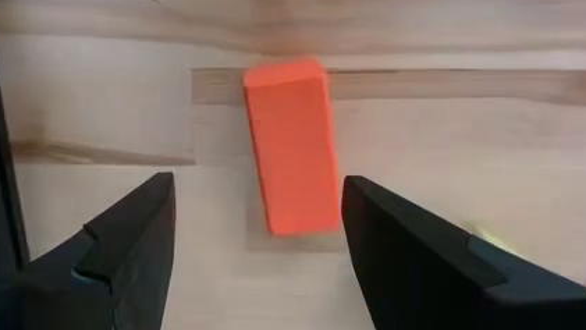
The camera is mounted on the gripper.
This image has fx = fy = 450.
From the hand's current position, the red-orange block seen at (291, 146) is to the right.
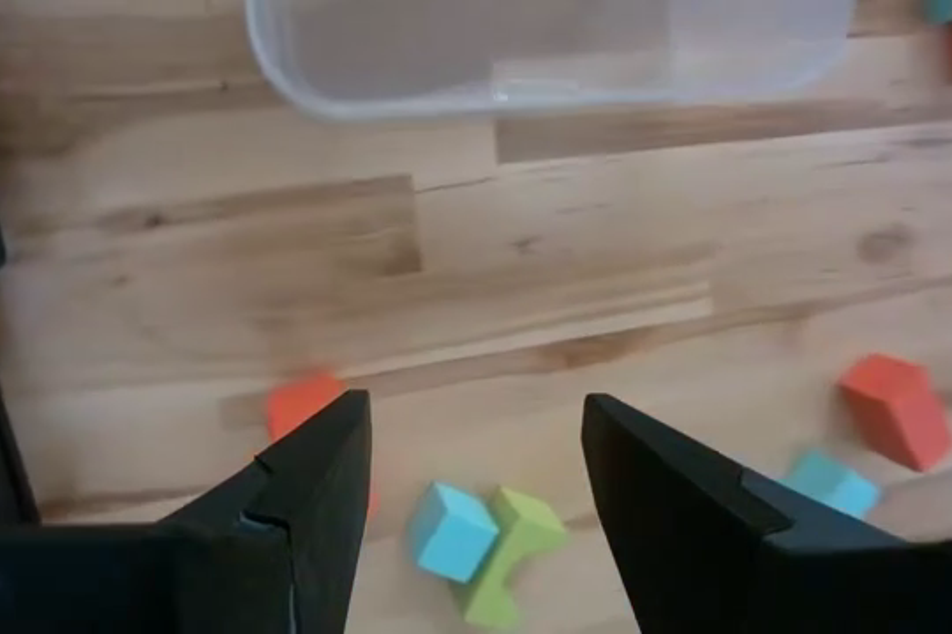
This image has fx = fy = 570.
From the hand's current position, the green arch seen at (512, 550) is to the right.
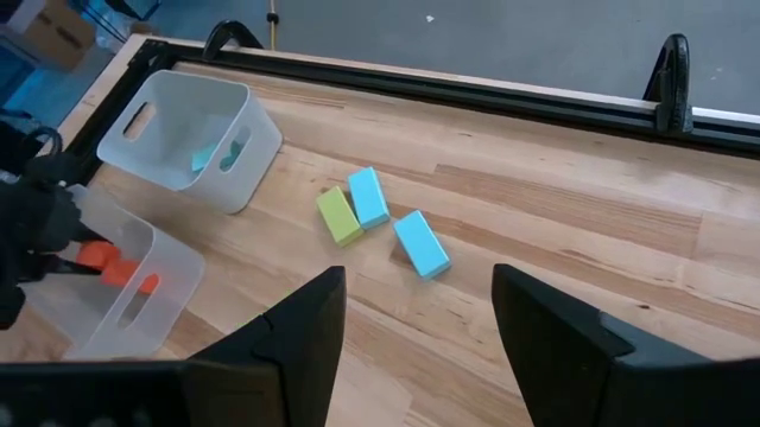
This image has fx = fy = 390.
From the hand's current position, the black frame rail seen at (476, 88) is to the right.
